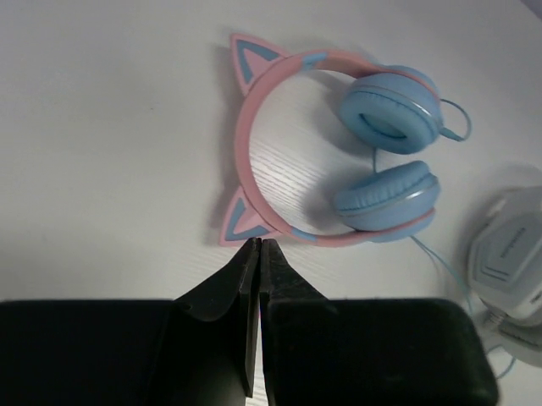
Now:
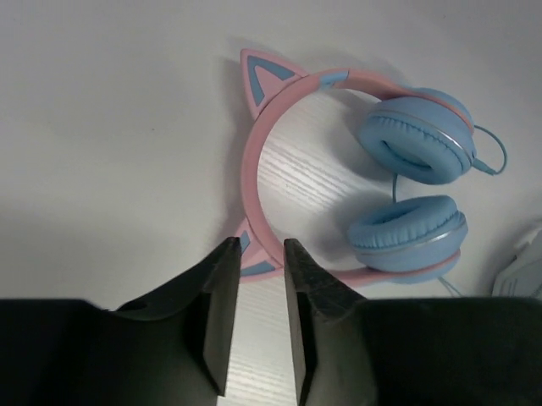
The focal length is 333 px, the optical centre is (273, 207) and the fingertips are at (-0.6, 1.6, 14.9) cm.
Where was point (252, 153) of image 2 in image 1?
[243, 127]
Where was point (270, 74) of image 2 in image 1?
[257, 55]
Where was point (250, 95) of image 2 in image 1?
[240, 74]
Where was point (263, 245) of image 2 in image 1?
[258, 211]
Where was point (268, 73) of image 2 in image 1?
[256, 54]
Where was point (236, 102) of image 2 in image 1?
[227, 84]
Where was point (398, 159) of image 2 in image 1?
[376, 133]
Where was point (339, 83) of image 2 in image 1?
[318, 63]
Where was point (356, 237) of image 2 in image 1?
[342, 201]
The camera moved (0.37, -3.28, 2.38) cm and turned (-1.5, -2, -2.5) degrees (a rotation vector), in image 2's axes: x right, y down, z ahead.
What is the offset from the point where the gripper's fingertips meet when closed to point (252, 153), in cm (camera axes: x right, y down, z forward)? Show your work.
Match in image 1: (243, 127)
Lens distortion: small
With the camera's turn undone = (243, 127) rotated by (1.5, 2, 2.5) degrees = (258, 117)
Disparity in y = 117 − 153 = -36 px
Pixels from centre = 117 − 207 = -90 px
Depth = (focal length × move down − pixels from centre × move ahead) ÷ disparity = (333 × (-3.28) − (-90) × 2.38) ÷ (-36) = (-1092.24 − (-214.2)) ÷ (-36) = -878.04 ÷ (-36) = 24.4 cm
Right of the camera = (x − centre x) × depth ÷ focal length = (252 − 273) × 24.4 ÷ 333 = -1.5 cm
Down from the camera = (y − centre y) × depth ÷ focal length = (153 − 207) × 24.4 ÷ 333 = -4.0 cm
From the fingertips = (right, down, depth) − fingertips = (-1.5, -4.0, 24.4) − (-0.6, 1.6, 14.9) = (-0.9, -5.6, 9.5) cm
If I closed now, would that point be between the fingertips? no
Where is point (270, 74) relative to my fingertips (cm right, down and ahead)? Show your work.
Match in image 1: (257, 55)
Lens distortion: small
With the camera's turn undone = (257, 55) rotated by (1.5, 2, 2.5) degrees = (275, 44)
Disparity in y = 44 − 74 = -30 px
Pixels from centre = 44 − 207 = -163 px
Depth = (focal length × move down − pixels from centre × move ahead) ÷ disparity = (333 × (-3.28) − (-163) × 2.38) ÷ (-30) = (-1092.24 − (-387.94)) ÷ (-30) = -704.3 ÷ (-30) = 23.5 cm
Right of the camera ≈ -0.2 cm
Down from the camera ≈ -9.5 cm
From the fingertips = (right, down, depth) − fingertips = (-0.2, -9.5, 23.5) − (-0.6, 1.6, 14.9) = (0.4, -11.1, 8.6) cm
If I closed now, would that point be between the fingertips? no
